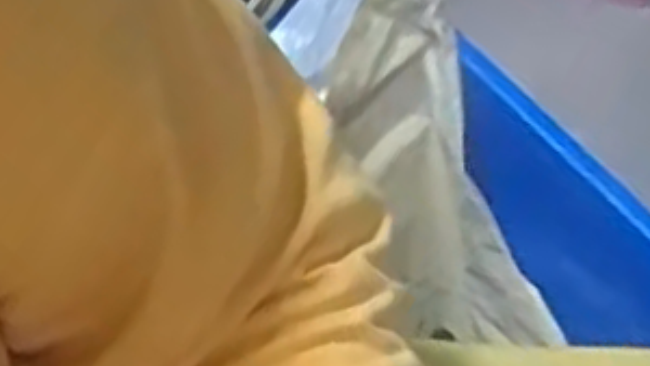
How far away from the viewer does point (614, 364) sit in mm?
495

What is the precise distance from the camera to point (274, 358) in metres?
0.328

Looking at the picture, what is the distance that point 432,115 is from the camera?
898 mm

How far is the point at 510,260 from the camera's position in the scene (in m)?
0.908

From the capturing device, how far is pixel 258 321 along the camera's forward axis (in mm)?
332

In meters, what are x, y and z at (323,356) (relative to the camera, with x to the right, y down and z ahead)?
(0.000, 0.047, 0.332)

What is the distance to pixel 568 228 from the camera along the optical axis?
2.843ft

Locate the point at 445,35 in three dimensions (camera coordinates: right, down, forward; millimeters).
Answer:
(85, -104, 868)

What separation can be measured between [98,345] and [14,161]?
0.226 feet

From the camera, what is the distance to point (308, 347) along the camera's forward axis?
1.086 feet

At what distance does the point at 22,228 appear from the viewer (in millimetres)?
278

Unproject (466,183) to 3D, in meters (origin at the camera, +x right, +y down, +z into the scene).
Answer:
(0.104, 0.000, 0.900)

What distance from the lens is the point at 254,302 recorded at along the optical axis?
1.089 ft
